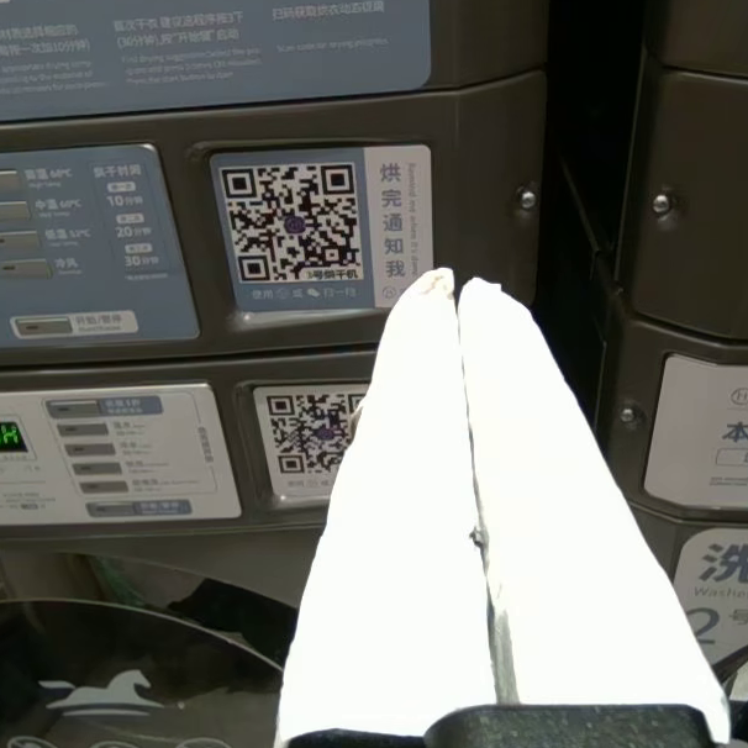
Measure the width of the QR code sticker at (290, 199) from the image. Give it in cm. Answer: 6.3 centimeters.
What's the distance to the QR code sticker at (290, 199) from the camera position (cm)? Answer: 37.8 centimeters.
